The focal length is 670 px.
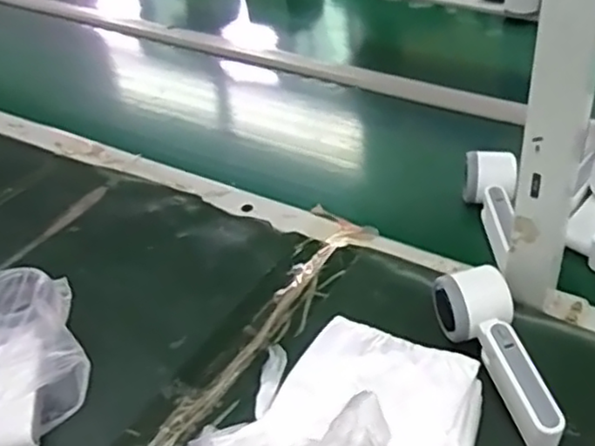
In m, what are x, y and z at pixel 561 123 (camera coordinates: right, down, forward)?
(0.200, -0.075, 0.485)

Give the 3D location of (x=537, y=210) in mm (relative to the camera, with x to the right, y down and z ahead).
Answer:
(201, -10, 537)

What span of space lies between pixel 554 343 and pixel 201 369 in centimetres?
30.8

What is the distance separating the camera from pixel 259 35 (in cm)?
156.8

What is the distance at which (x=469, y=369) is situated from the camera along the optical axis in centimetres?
50.8

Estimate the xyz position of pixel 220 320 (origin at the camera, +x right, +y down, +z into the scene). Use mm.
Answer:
(-68, 92, 638)

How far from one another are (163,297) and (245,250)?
98 millimetres

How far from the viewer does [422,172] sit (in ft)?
8.089

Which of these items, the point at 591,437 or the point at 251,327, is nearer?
the point at 591,437

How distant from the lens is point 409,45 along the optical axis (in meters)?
1.415

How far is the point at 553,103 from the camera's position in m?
0.479

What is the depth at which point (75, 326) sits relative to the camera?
66.2cm

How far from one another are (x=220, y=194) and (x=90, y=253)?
6.16 inches

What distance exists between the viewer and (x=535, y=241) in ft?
1.817

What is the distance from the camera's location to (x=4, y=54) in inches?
73.70

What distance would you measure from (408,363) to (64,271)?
38.5 cm

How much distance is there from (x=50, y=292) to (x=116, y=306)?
0.232 feet

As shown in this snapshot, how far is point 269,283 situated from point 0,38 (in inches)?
58.84

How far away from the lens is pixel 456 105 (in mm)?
979
